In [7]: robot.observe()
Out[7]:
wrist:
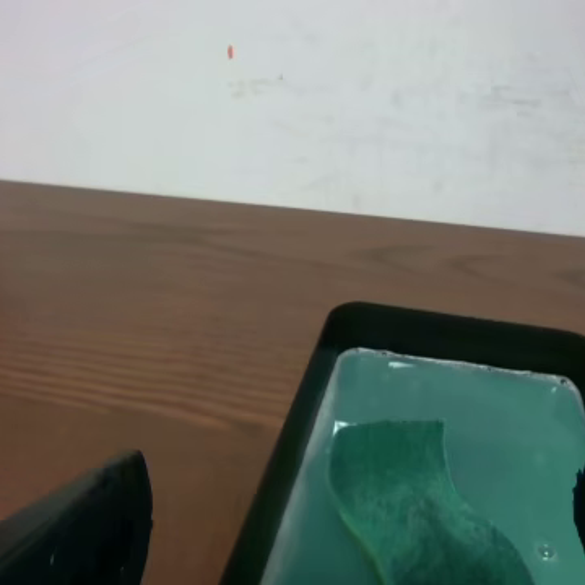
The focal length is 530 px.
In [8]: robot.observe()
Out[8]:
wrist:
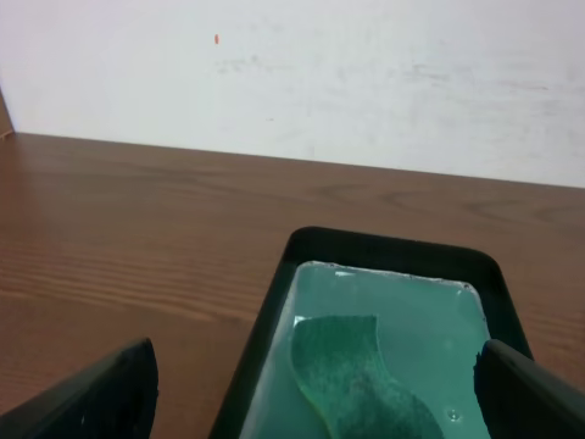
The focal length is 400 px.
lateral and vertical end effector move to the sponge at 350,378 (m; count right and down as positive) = 0.024, 0.151
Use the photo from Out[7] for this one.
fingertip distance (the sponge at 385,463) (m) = 0.217
